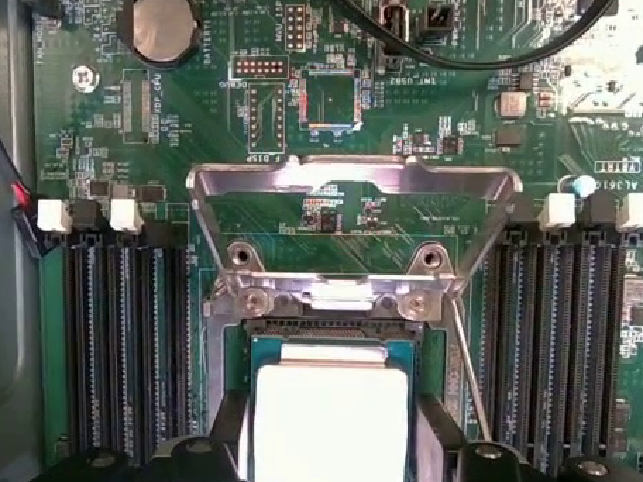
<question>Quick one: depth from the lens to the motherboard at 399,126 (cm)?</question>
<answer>16.4 cm</answer>
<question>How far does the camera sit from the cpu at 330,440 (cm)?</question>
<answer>14.7 cm</answer>
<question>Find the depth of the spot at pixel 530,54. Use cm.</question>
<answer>15.2 cm</answer>
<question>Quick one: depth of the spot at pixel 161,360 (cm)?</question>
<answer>16.6 cm</answer>
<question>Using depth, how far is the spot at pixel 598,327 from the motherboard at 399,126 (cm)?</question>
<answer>8.2 cm</answer>
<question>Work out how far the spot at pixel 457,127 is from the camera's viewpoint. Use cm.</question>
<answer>16.4 cm</answer>
